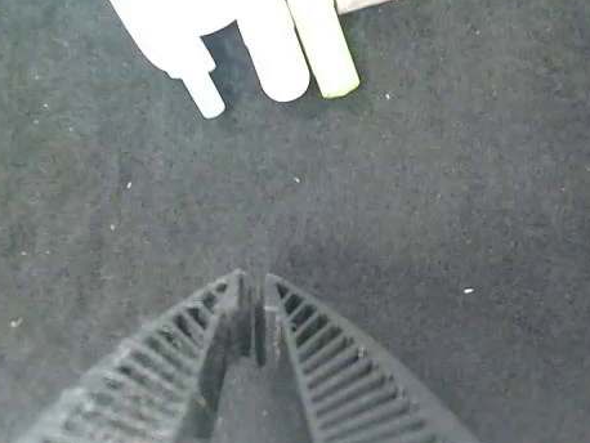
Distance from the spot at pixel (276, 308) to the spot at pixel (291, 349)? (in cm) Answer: 1.5 centimeters
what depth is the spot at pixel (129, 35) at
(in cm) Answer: 17.4 centimeters
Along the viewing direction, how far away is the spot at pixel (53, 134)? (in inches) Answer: 6.8 inches
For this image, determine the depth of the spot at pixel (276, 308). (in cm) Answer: 12.1 centimeters
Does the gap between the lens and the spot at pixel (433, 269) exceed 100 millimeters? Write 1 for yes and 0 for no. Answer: 1
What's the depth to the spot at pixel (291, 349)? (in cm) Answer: 10.9 centimeters
